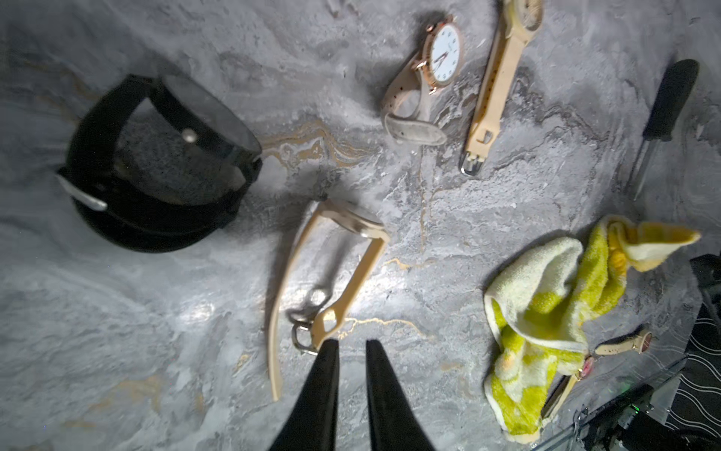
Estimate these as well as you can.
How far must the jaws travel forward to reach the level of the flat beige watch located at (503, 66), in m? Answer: 0.121 meters.
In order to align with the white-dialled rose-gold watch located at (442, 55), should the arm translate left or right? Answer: Right.
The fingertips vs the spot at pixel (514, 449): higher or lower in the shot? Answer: Higher.
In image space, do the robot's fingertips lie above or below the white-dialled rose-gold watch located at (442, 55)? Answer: Below.
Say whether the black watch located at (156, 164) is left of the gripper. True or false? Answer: True.
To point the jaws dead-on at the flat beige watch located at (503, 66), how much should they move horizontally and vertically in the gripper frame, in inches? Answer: Right 3.8 inches, up 3.7 inches.
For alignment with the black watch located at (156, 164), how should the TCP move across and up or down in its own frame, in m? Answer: Left 0.087 meters, up 0.056 meters.
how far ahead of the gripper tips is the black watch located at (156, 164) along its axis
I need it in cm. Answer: 4.5 centimeters.
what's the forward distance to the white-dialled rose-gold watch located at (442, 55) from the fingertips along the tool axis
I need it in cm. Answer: 10.4 centimeters.
